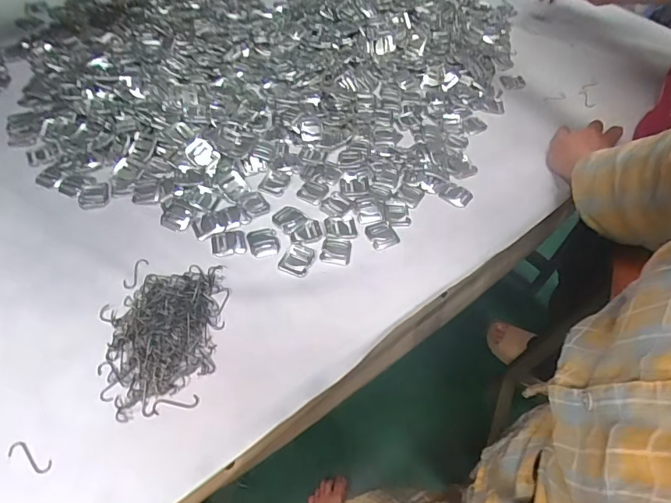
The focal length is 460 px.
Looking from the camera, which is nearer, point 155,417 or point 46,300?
point 155,417

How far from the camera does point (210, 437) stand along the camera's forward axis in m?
0.368

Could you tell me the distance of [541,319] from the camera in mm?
1267

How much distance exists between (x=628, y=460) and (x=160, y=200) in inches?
18.69

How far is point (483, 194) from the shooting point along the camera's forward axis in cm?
55.7

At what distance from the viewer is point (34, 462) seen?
1.146 ft

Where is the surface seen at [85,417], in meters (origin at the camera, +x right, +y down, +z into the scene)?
(-0.201, 0.134, 0.372)

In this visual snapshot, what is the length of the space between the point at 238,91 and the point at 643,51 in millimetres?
761

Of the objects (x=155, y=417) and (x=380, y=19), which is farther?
(x=380, y=19)

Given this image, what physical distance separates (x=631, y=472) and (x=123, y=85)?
2.015 feet

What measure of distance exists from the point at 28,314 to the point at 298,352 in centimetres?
25.2

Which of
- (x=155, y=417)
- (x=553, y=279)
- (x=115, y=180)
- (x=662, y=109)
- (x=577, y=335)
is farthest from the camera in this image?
(x=553, y=279)

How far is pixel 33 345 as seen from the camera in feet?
1.340

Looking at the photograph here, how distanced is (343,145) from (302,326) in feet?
0.846

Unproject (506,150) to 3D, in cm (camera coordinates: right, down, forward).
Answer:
(22.5, -13.3, 60.9)

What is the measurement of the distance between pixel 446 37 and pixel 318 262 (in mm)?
454

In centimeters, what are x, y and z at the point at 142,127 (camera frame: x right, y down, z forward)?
(-23.2, -14.9, 55.4)

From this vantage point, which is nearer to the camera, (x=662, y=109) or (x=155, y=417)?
(x=155, y=417)

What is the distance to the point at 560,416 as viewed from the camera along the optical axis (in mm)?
275

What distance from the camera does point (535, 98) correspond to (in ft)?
2.280

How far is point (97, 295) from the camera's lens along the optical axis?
1.449 feet

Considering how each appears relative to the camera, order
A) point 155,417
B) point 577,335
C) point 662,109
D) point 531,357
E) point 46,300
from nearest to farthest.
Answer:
point 577,335 → point 155,417 → point 46,300 → point 662,109 → point 531,357

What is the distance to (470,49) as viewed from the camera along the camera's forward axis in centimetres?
70.9
